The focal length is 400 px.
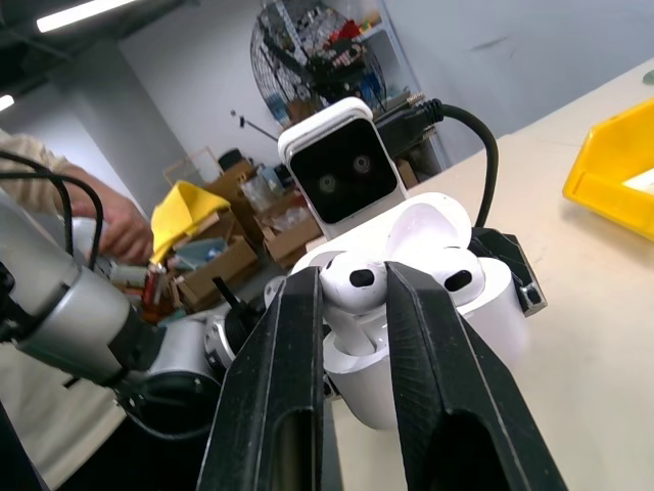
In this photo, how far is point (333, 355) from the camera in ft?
0.391

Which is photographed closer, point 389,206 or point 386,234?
point 386,234

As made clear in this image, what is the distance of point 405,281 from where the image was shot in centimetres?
8.4

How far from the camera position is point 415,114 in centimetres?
19.3

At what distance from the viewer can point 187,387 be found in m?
0.286

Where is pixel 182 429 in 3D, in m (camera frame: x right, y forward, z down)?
(-0.102, 0.296, 0.137)

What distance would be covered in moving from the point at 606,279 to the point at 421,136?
0.216 meters

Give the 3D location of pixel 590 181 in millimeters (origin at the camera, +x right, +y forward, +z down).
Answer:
(252, 372, -58)

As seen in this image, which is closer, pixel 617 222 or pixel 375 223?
pixel 375 223

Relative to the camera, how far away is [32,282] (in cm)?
23.9

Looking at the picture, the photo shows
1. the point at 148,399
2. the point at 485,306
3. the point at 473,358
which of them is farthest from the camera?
the point at 148,399

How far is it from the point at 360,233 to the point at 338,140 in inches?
2.88

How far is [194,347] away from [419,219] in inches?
9.17

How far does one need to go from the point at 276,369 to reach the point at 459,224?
8.4cm

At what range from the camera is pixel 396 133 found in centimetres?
19.2

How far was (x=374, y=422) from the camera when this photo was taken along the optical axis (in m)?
0.117

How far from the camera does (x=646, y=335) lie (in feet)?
0.809
